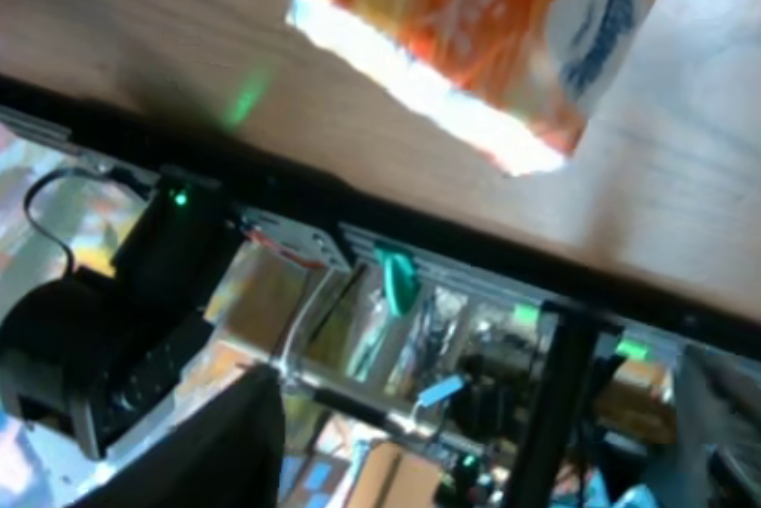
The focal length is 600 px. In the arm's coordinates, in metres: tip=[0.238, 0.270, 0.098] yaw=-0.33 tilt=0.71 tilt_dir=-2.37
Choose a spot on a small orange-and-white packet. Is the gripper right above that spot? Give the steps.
Small orange-and-white packet: at (471, 10)
Spot straight below the gripper: (566, 135)
Offset right in the image: about -0.025 m
Offset up in the image: about 0.016 m
Image right, in the arm's axes = (cos(yaw), sin(yaw)) = (cos(-0.33), sin(-0.33)) = (0.946, -0.324)
Image up, in the arm's axes = (-sin(yaw), cos(yaw)) = (0.324, 0.946)
Move = offset right * image right + offset up * image up = -0.025 * (0.946, -0.324) + 0.016 * (0.324, 0.946) = (-0.018, 0.023) m
New position = tip + move = (0.238, 0.270) + (-0.018, 0.023) = (0.220, 0.293) m
Length of the move = sqrt((-0.018)^2 + 0.023^2) = 0.029 m
Lined up (within 0.02 m)? 0.029 >= 0.02, so no
